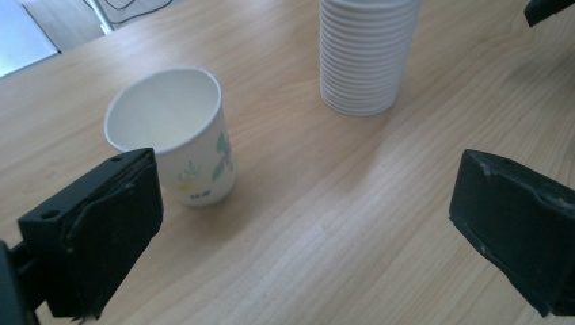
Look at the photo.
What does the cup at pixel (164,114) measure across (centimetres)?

About 6.3 centimetres.

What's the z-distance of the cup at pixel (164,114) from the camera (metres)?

Its depth is about 0.214 metres.

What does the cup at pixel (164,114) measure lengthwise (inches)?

Probably 3.5 inches.

